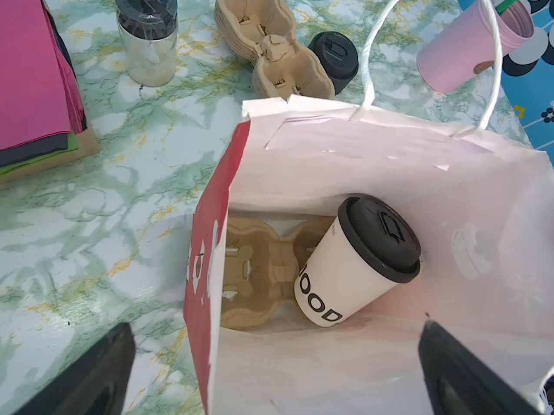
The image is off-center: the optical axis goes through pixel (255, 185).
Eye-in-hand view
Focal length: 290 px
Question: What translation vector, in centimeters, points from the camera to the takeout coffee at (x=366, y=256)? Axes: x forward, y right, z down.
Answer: 24.6, 7.7, 6.9

